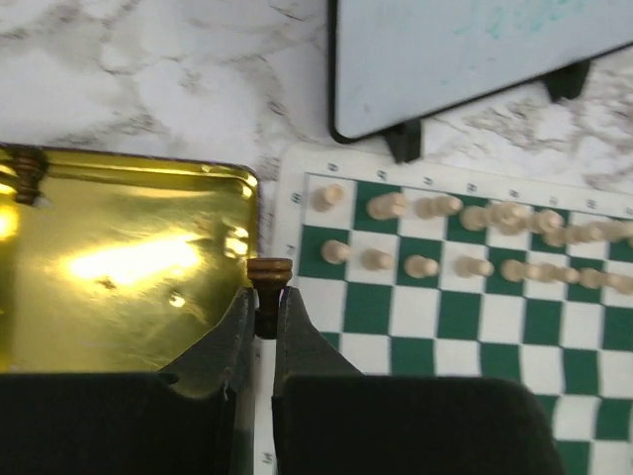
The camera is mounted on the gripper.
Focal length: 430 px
Of the two, the spot at pixel 386,220 and the spot at pixel 73,286, the one nearest the camera is the spot at pixel 73,286.
Of the two, the spot at pixel 448,110 and the spot at pixel 246,355, the one nearest the camera is the spot at pixel 246,355.
Of the two, the spot at pixel 12,101 and the spot at pixel 502,80, the one nearest the camera is the spot at pixel 12,101.
Looking through the camera, the spot at pixel 268,144 is about 30.2 centimetres away.
The Euclidean distance from the spot at pixel 246,355 to the spot at pixel 12,101 measures 27.7 centimetres.
The direct distance between the spot at pixel 386,220 and the spot at pixel 502,80 works out to 12.9 centimetres.
The distance separating the spot at pixel 448,110 and the spot at pixel 73,286 is roughly 28.2 centimetres.
